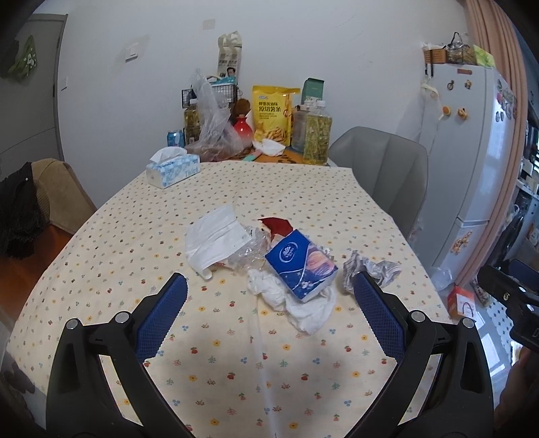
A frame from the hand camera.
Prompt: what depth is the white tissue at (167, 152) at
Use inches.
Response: approx. 19.7 inches

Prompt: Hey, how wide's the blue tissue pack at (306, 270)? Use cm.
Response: approx. 5.3 centimetres

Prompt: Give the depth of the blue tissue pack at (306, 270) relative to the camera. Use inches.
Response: approx. 8.4 inches

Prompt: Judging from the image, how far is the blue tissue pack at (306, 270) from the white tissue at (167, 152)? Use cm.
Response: approx. 48.6 centimetres

